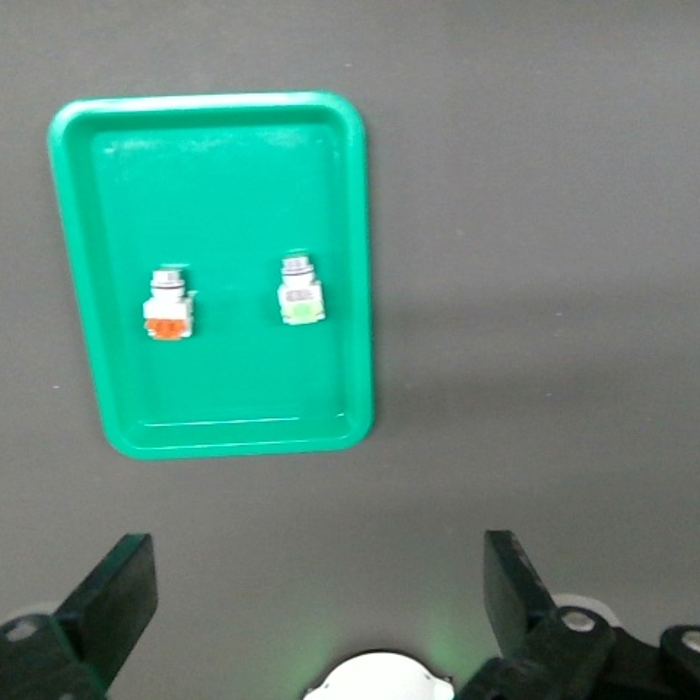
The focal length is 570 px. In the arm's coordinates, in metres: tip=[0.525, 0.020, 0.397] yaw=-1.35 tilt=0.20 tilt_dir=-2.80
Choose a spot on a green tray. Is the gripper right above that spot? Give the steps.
Green tray: at (207, 105)
Spot straight below the gripper: (335, 302)
Offset right in the image ≈ -0.103 m
Offset up in the image ≈ 0.176 m
Image right, in the arm's axes = (cos(yaw), sin(yaw)) = (cos(-1.35), sin(-1.35)) = (0.219, -0.976)
Image up, in the arm's axes = (-sin(yaw), cos(yaw)) = (0.976, 0.219)
Move = offset right * image right + offset up * image up = -0.103 * (0.219, -0.976) + 0.176 * (0.976, 0.219) = (0.149, 0.139) m
Goal = tip + move = (0.525, 0.020) + (0.149, 0.139) = (0.674, 0.159) m
Length of the move = sqrt(0.149^2 + 0.139^2) = 0.204 m
Lined up (within 0.02 m)? 0.204 >= 0.02, so no
